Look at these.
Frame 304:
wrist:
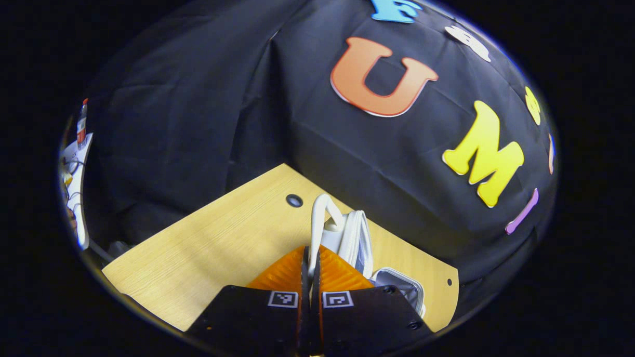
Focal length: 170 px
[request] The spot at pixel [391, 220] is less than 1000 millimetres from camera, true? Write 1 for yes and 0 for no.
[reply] 1
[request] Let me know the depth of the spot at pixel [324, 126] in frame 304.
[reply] about 540 millimetres
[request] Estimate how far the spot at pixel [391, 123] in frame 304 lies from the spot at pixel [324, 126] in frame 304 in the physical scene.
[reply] about 224 millimetres
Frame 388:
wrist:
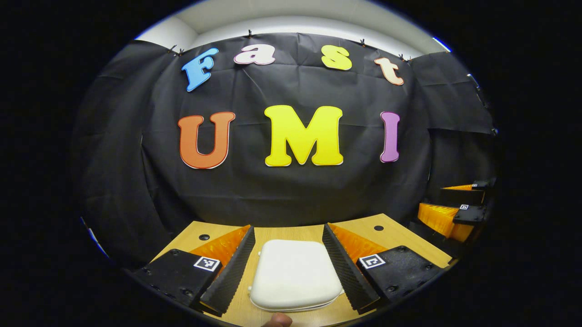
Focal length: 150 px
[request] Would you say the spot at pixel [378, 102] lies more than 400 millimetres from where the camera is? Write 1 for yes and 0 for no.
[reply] 1
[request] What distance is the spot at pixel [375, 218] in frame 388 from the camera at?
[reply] about 660 millimetres
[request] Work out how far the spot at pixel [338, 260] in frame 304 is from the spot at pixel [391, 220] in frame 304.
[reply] about 554 millimetres
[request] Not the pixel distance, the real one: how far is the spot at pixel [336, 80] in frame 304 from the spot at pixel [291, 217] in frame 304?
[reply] about 509 millimetres
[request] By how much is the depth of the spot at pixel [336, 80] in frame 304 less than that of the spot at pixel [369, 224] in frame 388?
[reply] 159 millimetres
